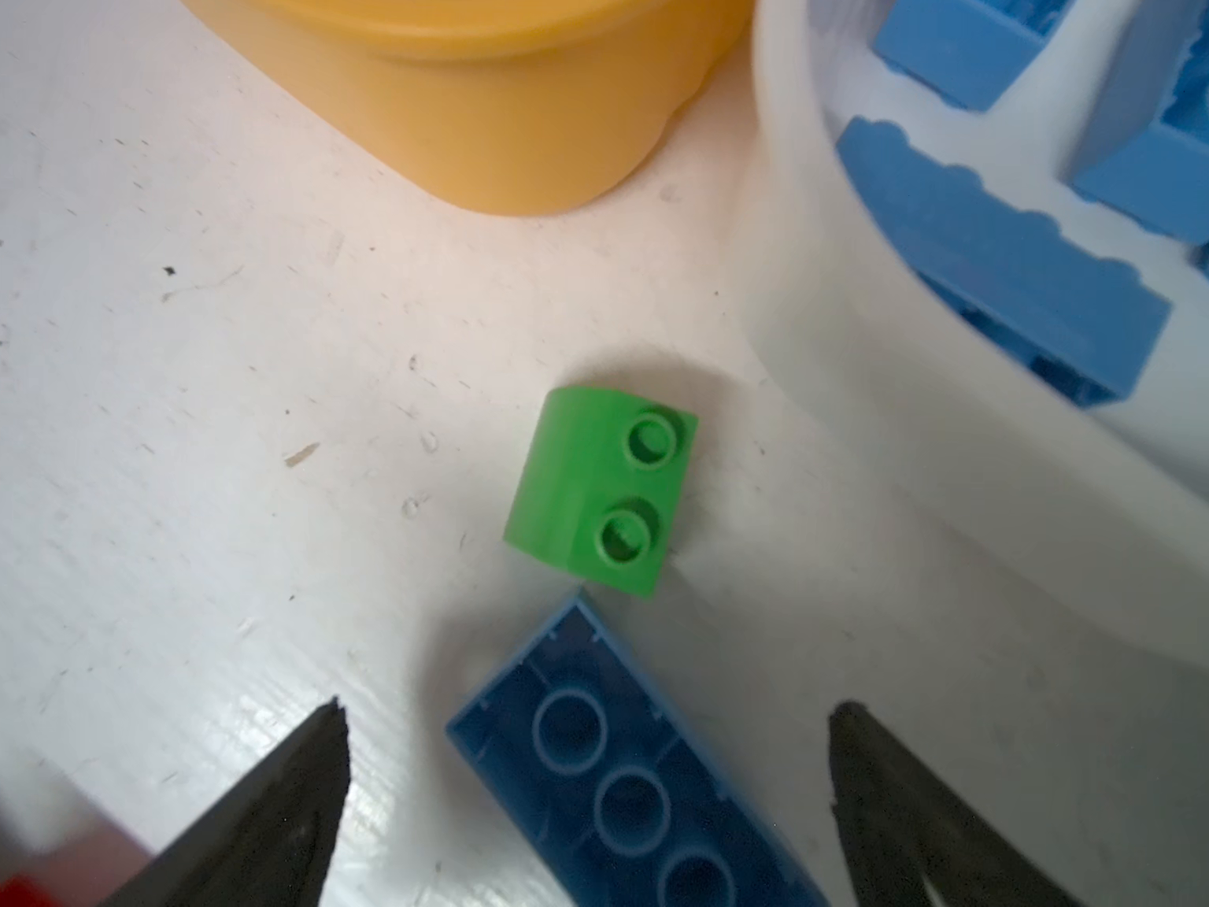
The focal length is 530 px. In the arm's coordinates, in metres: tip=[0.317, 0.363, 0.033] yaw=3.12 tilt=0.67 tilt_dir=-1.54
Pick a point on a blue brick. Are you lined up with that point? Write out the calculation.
Blue brick: pixel (589, 764)
Going straight down, the gripper lands at: (585, 725)
Gap right in the image ≈ 0.000 m
Gap up in the image ≈ -0.005 m
Image right, in the arm's axes = (cos(yaw), sin(yaw)) = (cos(3.12), sin(3.12)) = (-1.000, 0.022)
Image up, in the arm's axes = (-sin(yaw), cos(yaw)) = (-0.022, -1.000)
Move = gap right × image right + gap up × image up = 0.000 × (-1.000, 0.022) + (-0.005) × (-0.022, -1.000) = (0.000, 0.005) m
Goal = tip + move = (0.317, 0.363) + (0.000, 0.005) = (0.317, 0.368) m
Length of the move = √(0.000² + 0.005²) = 0.005 m
Lined up (within 0.02 m)? 0.005 < 0.02, so yes
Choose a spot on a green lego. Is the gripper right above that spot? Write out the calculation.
Green lego: pixel (611, 449)
Going straight down, the gripper lands at: (585, 725)
Gap right in the image ≈ 0.005 m
Gap up in the image ≈ 0.046 m
Image right, in the arm's axes = (cos(yaw), sin(yaw)) = (cos(3.12), sin(3.12)) = (-1.000, 0.022)
Image up, in the arm's axes = (-sin(yaw), cos(yaw)) = (-0.022, -1.000)
Move = gap right × image right + gap up × image up = 0.005 × (-1.000, 0.022) + 0.046 × (-0.022, -1.000) = (-0.006, -0.046) m
Goal = tip + move = (0.317, 0.363) + (-0.006, -0.046) = (0.311, 0.317) m
Length of the move = √((-0.006)² + (-0.046)²) = 0.046 m
Lined up (within 0.02 m)? 0.046 ≥ 0.02, so no
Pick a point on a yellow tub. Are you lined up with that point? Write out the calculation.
Yellow tub: pixel (511, 78)
Going straight down, the gripper lands at: (585, 725)
Gap right in the image ≈ -0.009 m
Gap up in the image ≈ 0.091 m
Image right, in the arm's axes = (cos(yaw), sin(yaw)) = (cos(3.12), sin(3.12)) = (-1.000, 0.022)
Image up, in the arm's axes = (-sin(yaw), cos(yaw)) = (-0.022, -1.000)
Move = gap right × image right + gap up × image up = -0.009 × (-1.000, 0.022) + 0.091 × (-0.022, -1.000) = (0.007, -0.091) m
Goal = tip + move = (0.317, 0.363) + (0.007, -0.091) = (0.324, 0.272) m
Length of the move = √(0.007² + (-0.091)²) = 0.091 m
Lined up (within 0.02 m)? 0.091 ≥ 0.02, so no
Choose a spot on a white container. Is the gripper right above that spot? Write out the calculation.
White container: pixel (1025, 442)
Going straight down, the gripper lands at: (585, 725)
Gap right in the image ≈ 0.050 m
Gap up in the image ≈ 0.041 m
Image right, in the arm's axes = (cos(yaw), sin(yaw)) = (cos(3.12), sin(3.12)) = (-1.000, 0.022)
Image up, in the arm's axes = (-sin(yaw), cos(yaw)) = (-0.022, -1.000)
Move = gap right × image right + gap up × image up = 0.050 × (-1.000, 0.022) + 0.041 × (-0.022, -1.000) = (-0.051, -0.040) m
Goal = tip + move = (0.317, 0.363) + (-0.051, -0.040) = (0.266, 0.323) m
Length of the move = √((-0.051)² + (-0.040)²) = 0.065 m
Lined up (within 0.02 m)? 0.065 ≥ 0.02, so no
